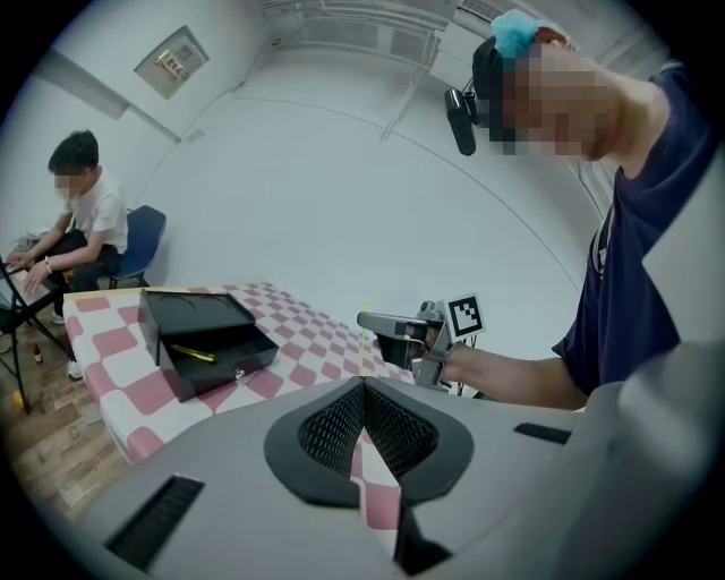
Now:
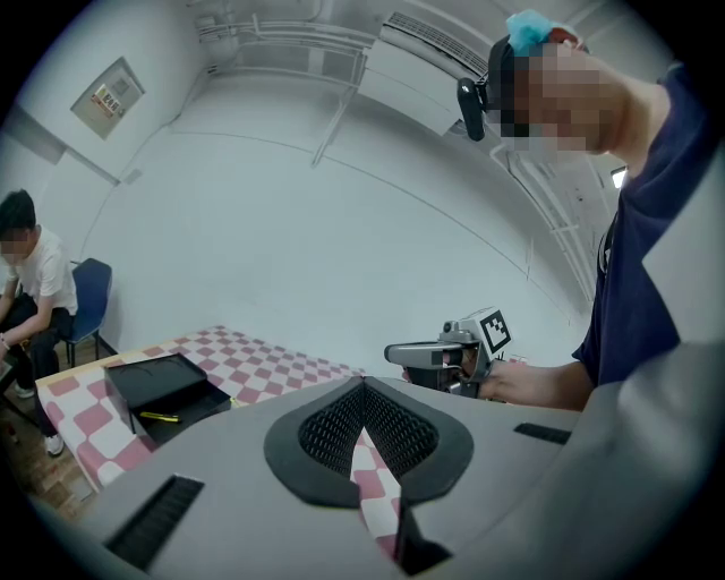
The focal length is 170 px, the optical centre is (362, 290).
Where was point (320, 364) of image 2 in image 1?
[360, 338]
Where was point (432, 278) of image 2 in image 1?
[488, 273]
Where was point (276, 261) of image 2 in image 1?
[335, 228]
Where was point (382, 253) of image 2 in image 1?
[442, 237]
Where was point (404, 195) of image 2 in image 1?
[472, 182]
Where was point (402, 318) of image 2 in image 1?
hidden
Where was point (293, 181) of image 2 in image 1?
[360, 153]
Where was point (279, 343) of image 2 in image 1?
[323, 311]
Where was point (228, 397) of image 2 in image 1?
[274, 345]
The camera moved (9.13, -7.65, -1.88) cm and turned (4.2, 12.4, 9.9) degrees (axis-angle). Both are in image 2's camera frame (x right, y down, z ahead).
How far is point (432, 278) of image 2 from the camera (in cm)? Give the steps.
Match in image 1: (488, 273)
Lens distortion: too large to triangulate
Estimated depth: about 125.1 cm
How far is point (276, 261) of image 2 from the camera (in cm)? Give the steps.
Match in image 1: (335, 228)
Lens distortion: small
Without the rotation = (335, 228) rotated by (-4.2, -12.4, -9.9) degrees = (287, 247)
Disparity in y = 247 - 261 = -14 px
Pixels from centre = 247 - 290 = -43 px
Depth = (focal length * move down - pixels from centre * move ahead) / disparity = (170 * (-7.65) - (-43) * (-1.88)) / (-14) = (-1300.5 - 80.84) / (-14) = -1381.34 / (-14) = 98.7 cm
